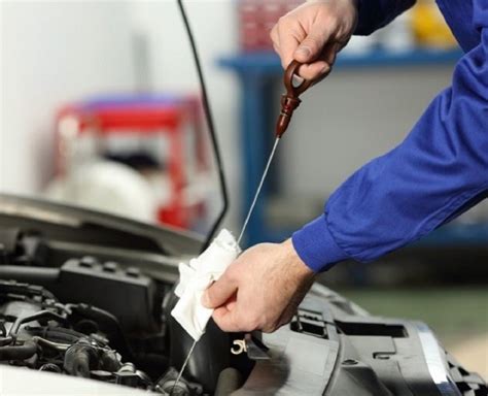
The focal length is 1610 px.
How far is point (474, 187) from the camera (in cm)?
236.8
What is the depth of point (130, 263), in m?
2.972
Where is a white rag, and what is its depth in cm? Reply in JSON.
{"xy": [202, 282], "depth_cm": 248.0}
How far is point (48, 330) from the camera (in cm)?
250.8
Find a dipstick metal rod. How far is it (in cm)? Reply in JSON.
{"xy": [238, 242], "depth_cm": 254.5}
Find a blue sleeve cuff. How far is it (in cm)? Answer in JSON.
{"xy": [317, 245], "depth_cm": 242.0}
